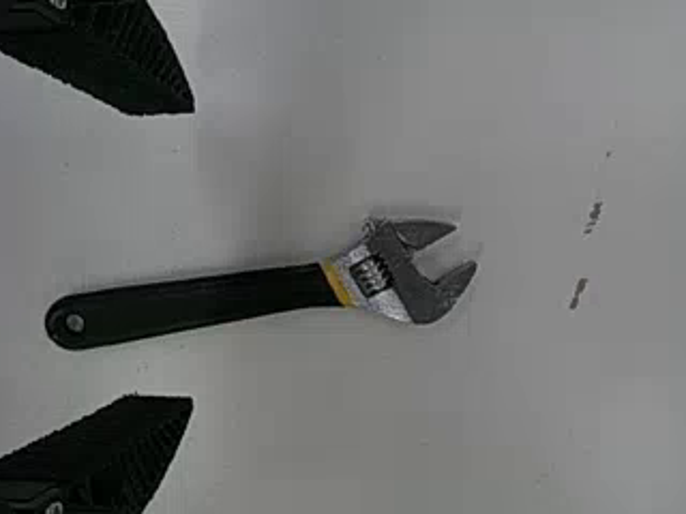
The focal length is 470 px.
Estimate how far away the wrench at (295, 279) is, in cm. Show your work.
True span ≈ 18.2 cm
Endpoints: (69, 296), (477, 266)
Span in the image = √((477 - 69)² + (296 - 266)²) = 409 px
Depth = focal length × true span / span in the image = 470 × 18.2 / 409 = 20.9 cm
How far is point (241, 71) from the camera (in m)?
0.200
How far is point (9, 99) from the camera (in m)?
0.196
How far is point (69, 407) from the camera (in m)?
0.218
